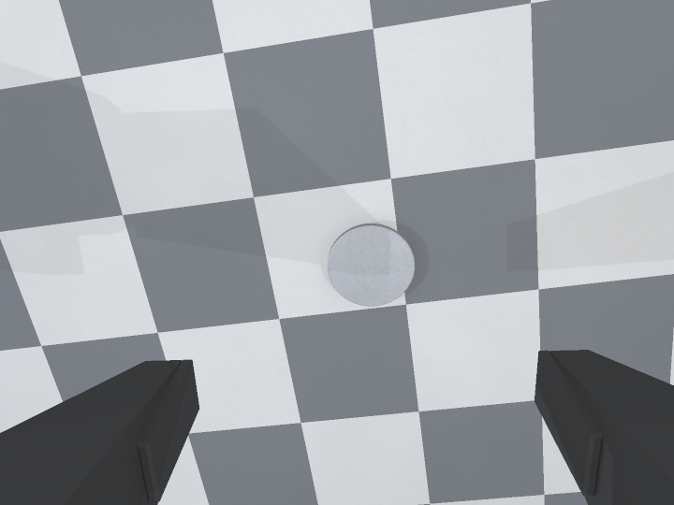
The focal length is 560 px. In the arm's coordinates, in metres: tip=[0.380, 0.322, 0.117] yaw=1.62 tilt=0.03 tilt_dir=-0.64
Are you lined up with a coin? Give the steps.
Coin: at (371, 265)
Going straight down, the gripper lands at: (364, 295)
Gap right in the image ≈ 0.001 m
Gap up in the image ≈ 0.008 m
Image right, in the arm's axes = (cos(yaw), sin(yaw)) = (cos(1.62), sin(1.62)) = (-0.049, 0.999)
Image up, in the arm's axes = (-sin(yaw), cos(yaw)) = (-0.999, -0.049)
Move = gap right · image right + gap up · image up = 0.001 · (-0.049, 0.999) + 0.008 · (-0.999, -0.049) = (-0.008, 0.001) m
Goal = tip + move = (0.380, 0.322) + (-0.008, 0.001) = (0.372, 0.323) m
Distance to move = √((-0.008)² + 0.001²) = 0.008 m
Lined up (within 0.02 m)? 0.008 < 0.02, so yes
